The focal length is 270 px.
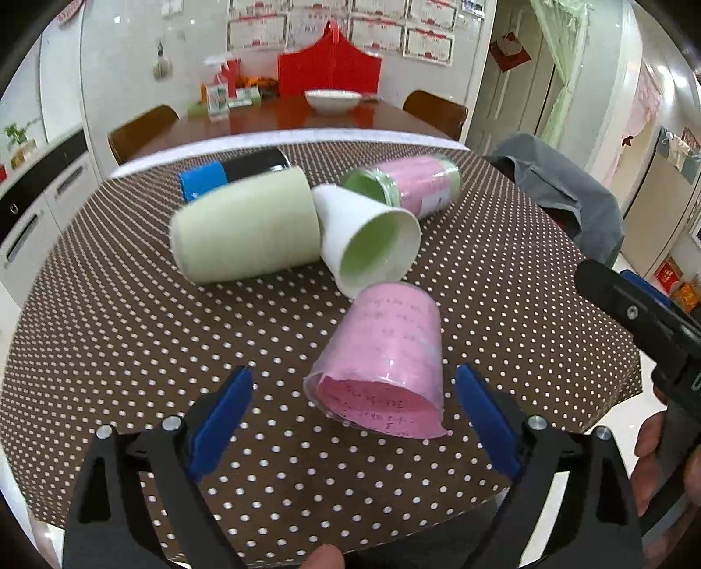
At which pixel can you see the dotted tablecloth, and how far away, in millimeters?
(131, 332), 161 millimeters

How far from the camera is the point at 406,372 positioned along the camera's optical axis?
4.15 inches

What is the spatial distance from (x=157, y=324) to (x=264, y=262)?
10.3cm

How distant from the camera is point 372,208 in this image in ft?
0.557

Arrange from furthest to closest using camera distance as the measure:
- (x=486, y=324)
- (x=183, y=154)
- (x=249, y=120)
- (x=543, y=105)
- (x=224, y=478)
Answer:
(x=543, y=105) → (x=249, y=120) → (x=183, y=154) → (x=486, y=324) → (x=224, y=478)

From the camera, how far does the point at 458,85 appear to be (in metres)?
1.068

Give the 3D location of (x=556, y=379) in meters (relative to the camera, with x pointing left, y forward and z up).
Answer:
(-0.171, 0.170, -0.073)

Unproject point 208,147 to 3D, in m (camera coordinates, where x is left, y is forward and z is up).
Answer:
(0.281, 0.417, 0.284)

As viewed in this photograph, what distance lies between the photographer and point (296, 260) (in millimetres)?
195

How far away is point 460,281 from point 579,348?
0.148 meters

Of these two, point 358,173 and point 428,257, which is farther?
point 428,257

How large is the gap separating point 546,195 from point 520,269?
49.4cm

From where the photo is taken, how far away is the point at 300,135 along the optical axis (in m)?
0.465

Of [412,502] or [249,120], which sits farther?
[249,120]

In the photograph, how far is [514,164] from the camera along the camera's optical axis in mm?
583

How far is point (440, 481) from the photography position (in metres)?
0.123

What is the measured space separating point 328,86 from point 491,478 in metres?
1.210

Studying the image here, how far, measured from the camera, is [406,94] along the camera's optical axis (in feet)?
3.583
